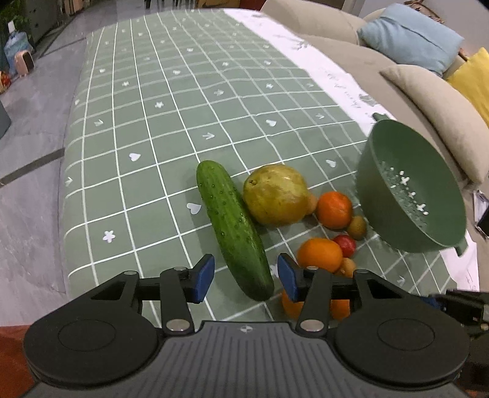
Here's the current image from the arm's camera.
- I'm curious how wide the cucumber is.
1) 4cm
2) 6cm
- 1
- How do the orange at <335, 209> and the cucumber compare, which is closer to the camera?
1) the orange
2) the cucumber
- 2
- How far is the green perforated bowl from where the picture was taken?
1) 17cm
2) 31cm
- 2
